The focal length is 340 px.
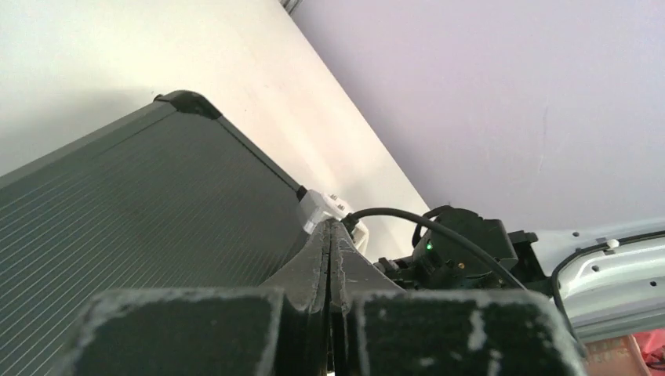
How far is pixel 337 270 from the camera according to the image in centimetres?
9.0

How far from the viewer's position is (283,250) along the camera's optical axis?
355 millimetres

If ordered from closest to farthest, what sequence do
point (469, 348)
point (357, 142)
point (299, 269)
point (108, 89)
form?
point (469, 348) → point (299, 269) → point (108, 89) → point (357, 142)

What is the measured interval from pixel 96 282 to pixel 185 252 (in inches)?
2.61

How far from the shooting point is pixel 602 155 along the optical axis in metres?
0.650

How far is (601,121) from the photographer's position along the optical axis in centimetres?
63.4

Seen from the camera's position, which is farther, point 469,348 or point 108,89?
point 108,89

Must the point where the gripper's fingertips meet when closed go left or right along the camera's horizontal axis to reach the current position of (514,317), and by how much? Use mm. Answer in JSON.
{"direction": "right", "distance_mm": 19}

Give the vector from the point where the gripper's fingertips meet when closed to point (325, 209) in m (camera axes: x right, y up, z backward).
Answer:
(-0.005, 0.002, -0.110)

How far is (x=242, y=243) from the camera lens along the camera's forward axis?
0.325 meters

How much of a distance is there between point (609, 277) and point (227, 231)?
35.5cm

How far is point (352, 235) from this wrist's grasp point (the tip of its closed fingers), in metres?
0.111

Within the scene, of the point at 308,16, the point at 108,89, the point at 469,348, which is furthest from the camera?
the point at 308,16

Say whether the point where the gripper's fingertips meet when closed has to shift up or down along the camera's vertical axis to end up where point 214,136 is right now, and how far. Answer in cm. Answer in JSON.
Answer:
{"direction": "up", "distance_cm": 7.6}

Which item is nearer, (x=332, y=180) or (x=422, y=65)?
(x=332, y=180)

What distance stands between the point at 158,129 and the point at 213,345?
340 millimetres

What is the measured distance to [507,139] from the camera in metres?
0.721

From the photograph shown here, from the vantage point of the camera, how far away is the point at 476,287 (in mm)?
258

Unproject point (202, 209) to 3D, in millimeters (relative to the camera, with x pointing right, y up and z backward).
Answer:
(-123, -19, -315)

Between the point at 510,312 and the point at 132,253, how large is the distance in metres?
0.283

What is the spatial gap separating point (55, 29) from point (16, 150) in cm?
17.5

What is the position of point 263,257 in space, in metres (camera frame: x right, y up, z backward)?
(-0.070, -0.067, -0.334)

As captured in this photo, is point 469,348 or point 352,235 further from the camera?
point 352,235

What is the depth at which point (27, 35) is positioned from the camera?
1.182 feet

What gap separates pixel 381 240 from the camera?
597 millimetres

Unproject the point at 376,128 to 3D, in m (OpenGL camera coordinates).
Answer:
(0.106, 0.154, -0.856)

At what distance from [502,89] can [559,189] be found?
0.243 meters
